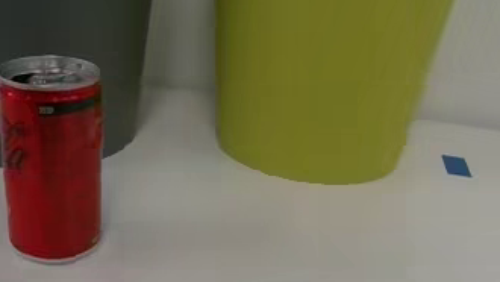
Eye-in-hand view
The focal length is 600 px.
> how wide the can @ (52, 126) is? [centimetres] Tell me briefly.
The width across the can @ (52, 126) works out to 5.0 cm.
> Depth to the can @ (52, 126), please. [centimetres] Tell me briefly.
From the viewpoint of this photo, the can @ (52, 126) is 29.2 cm away.
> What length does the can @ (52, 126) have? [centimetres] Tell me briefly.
At its longest, the can @ (52, 126) measures roughly 11.3 cm.
